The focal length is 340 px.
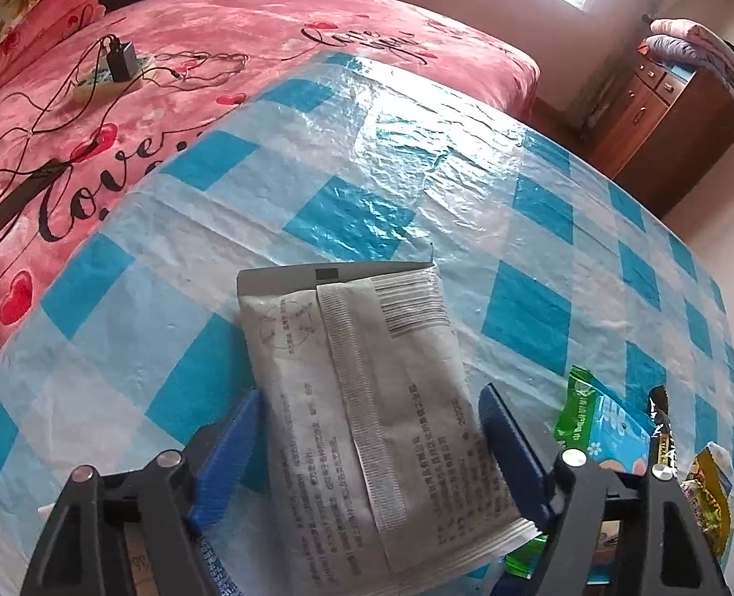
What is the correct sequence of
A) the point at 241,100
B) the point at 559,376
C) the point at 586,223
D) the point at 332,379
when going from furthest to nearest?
the point at 241,100
the point at 586,223
the point at 559,376
the point at 332,379

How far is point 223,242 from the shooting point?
161 mm

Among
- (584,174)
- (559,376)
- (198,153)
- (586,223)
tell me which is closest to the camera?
(559,376)

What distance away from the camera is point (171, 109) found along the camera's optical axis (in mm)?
371

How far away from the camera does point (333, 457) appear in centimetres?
10.0

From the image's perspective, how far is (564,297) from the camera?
189 millimetres

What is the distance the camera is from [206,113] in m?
0.37

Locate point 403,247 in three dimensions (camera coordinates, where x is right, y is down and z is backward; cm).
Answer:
(2.0, -2.8, -18.1)

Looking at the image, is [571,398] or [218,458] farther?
[571,398]

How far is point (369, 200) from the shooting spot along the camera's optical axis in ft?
0.64

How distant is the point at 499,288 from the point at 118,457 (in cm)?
20.8

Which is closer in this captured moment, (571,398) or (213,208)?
(571,398)

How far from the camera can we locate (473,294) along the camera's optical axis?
17.5 cm

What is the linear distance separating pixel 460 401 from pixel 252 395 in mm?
71

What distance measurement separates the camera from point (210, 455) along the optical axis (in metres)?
0.07

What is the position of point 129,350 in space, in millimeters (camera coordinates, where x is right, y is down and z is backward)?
(-107, 23, -122)

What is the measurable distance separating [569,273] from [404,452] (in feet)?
0.58

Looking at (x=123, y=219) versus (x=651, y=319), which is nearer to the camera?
(x=123, y=219)

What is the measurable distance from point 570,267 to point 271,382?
206 millimetres

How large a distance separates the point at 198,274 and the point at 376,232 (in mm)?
96

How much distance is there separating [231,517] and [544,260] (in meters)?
0.23

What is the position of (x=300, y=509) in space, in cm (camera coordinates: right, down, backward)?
(-2.2, 7.0, -9.4)

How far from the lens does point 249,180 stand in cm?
18.6
